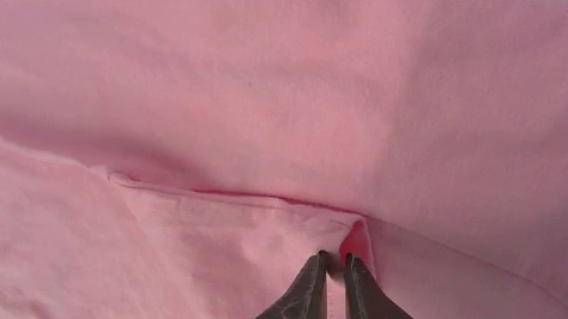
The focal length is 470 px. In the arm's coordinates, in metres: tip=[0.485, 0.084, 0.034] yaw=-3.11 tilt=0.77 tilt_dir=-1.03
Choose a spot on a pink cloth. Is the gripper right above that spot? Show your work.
Pink cloth: pixel (179, 100)
Going straight down, the gripper lands at: (348, 259)
Offset right in the picture ~ -0.080 m
Offset up in the picture ~ 0.054 m
Picture right, in the arm's axes = (cos(yaw), sin(yaw)) = (cos(-3.11), sin(-3.11)) = (-1.000, -0.032)
Picture up, in the arm's axes = (-sin(yaw), cos(yaw)) = (0.032, -1.000)
Move = offset right * picture right + offset up * picture up = -0.080 * (-1.000, -0.032) + 0.054 * (0.032, -1.000) = (0.082, -0.051) m
Target = tip + move = (0.485, 0.084) + (0.082, -0.051) = (0.567, 0.033) m
Distance to move = sqrt(0.082**2 + (-0.051)**2) = 0.097 m
Lined up (within 0.02 m)? 0.097 >= 0.02, so no
